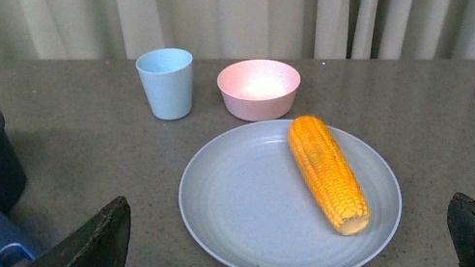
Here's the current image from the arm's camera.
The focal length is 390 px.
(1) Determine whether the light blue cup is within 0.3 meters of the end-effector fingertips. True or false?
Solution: false
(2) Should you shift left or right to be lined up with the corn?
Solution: Easy: right.
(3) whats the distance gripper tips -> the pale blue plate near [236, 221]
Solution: About 0.303 meters.
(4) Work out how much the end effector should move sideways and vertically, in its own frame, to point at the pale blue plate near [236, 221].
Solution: It's 0.029 meters left and 0.216 meters down.
